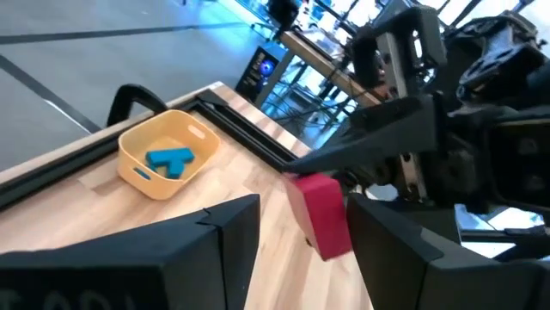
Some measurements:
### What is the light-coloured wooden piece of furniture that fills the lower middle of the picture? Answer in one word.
Table

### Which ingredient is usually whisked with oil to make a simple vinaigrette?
Vinegar

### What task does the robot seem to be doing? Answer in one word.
Grasping

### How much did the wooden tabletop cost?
I can't tell its price from the photo.

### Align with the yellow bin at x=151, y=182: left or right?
left

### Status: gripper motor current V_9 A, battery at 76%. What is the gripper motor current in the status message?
V_9 A

